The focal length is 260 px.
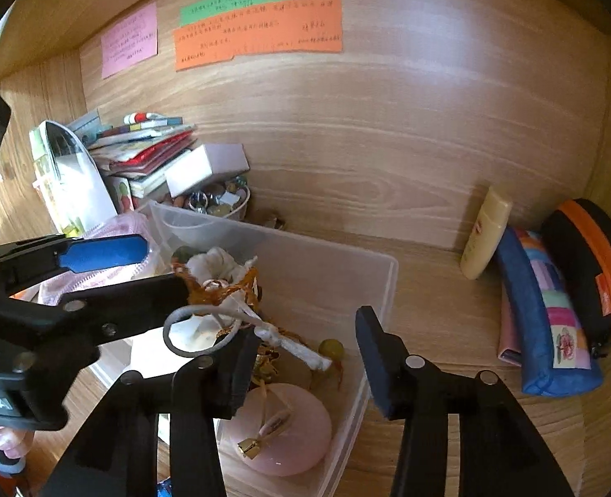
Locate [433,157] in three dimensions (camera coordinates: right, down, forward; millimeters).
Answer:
(132, -94, 229)

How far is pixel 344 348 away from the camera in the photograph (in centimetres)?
19.5

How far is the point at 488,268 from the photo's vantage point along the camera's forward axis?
0.834 feet

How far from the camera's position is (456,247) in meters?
0.281

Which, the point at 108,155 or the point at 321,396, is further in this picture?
the point at 108,155

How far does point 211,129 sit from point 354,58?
190 mm

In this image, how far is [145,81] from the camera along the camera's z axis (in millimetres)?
251

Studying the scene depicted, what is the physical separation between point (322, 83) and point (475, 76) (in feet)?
0.506

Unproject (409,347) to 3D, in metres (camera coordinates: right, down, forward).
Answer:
(0.087, 0.083, 0.191)

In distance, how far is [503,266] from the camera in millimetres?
197

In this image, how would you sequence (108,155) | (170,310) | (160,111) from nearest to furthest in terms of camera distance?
(170,310) → (108,155) → (160,111)

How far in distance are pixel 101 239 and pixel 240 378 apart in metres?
0.119

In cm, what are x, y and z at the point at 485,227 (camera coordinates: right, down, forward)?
(17.8, -2.1, 20.8)

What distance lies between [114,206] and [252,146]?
0.181m

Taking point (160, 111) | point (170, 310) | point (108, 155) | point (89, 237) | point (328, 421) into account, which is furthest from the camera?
point (160, 111)

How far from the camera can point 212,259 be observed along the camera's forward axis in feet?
0.511

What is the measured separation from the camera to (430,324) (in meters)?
0.206

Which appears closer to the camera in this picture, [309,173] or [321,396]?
[321,396]

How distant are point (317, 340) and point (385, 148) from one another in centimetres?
19.7

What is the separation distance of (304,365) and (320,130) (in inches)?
8.87

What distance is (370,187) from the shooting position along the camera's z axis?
273 mm

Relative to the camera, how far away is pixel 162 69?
237mm
